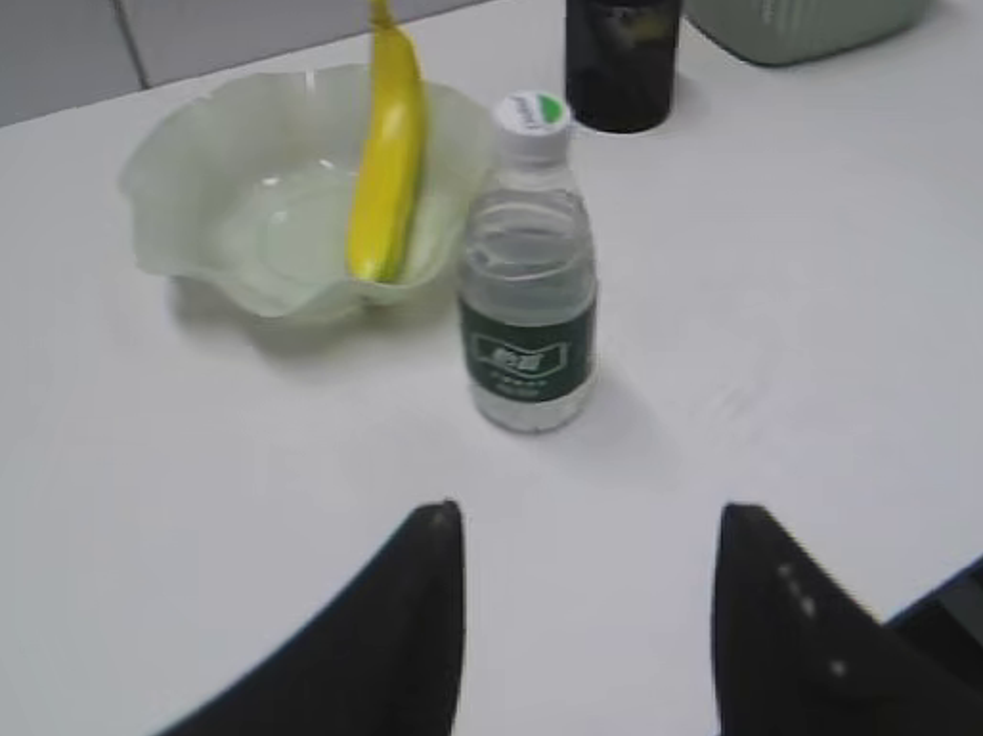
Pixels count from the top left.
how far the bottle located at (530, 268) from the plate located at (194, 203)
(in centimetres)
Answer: 25cm.
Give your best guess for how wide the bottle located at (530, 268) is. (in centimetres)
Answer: 6cm.
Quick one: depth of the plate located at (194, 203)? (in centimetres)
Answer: 54cm.
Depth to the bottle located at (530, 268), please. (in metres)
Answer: 0.39m.
